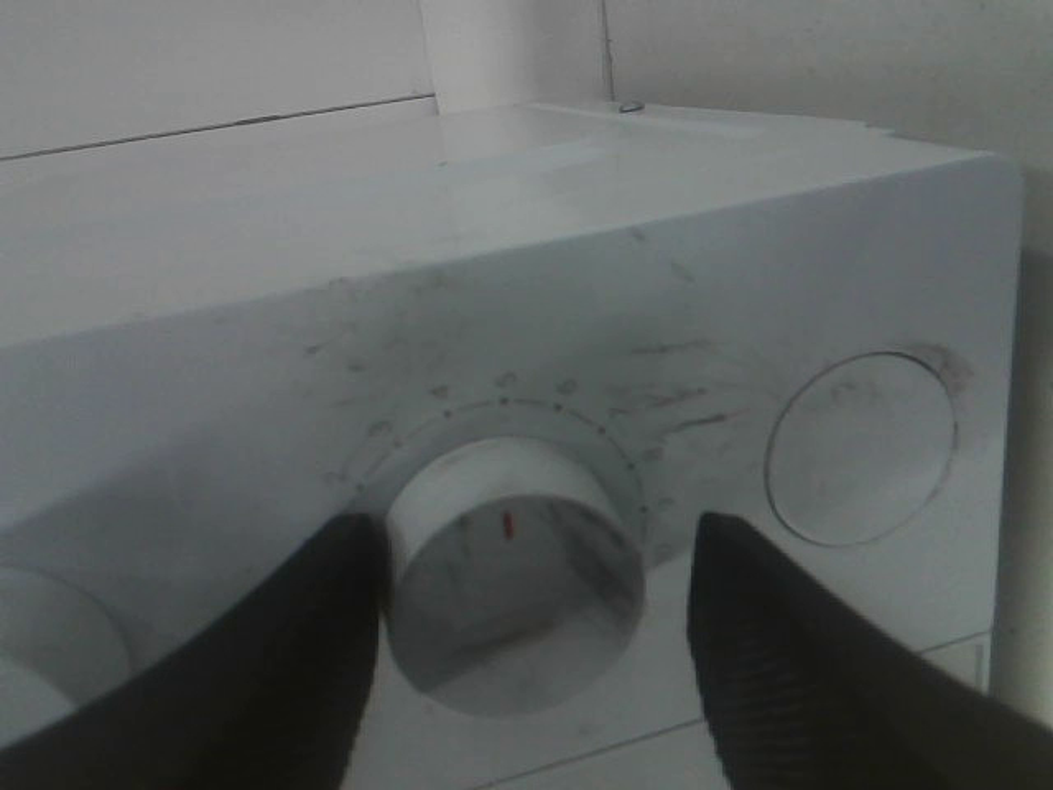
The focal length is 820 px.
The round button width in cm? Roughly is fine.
3 centimetres
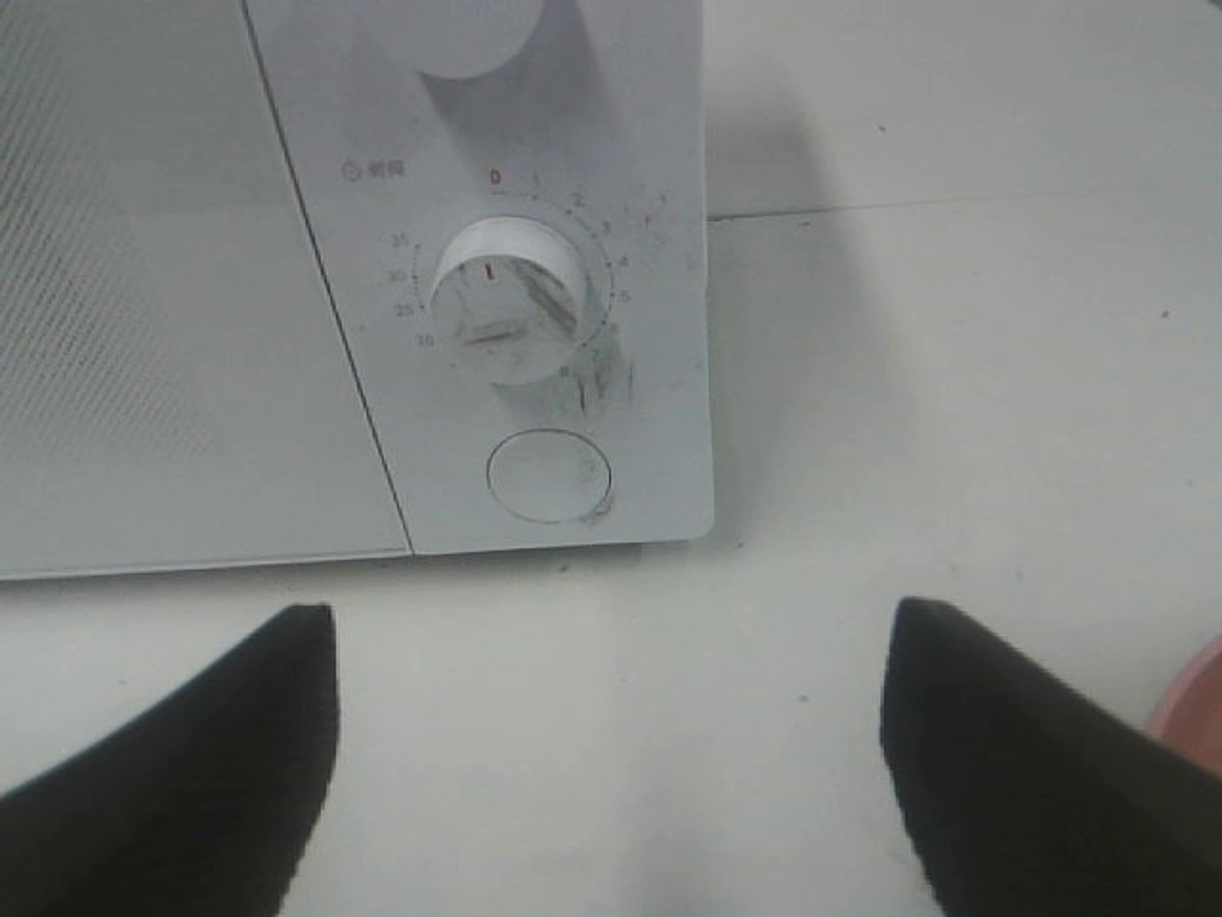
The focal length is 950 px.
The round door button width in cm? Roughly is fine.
4 centimetres
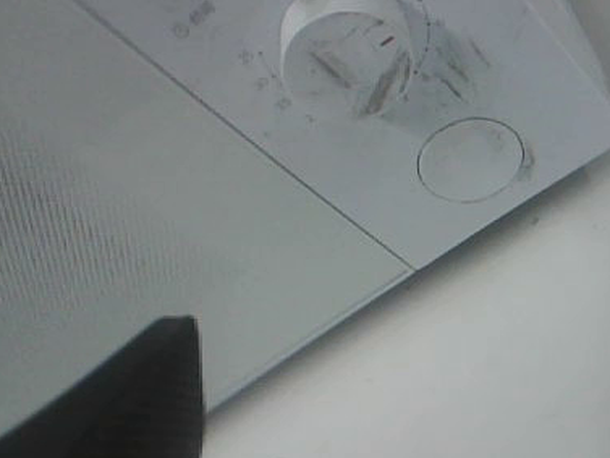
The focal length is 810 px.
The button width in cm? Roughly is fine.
4 centimetres
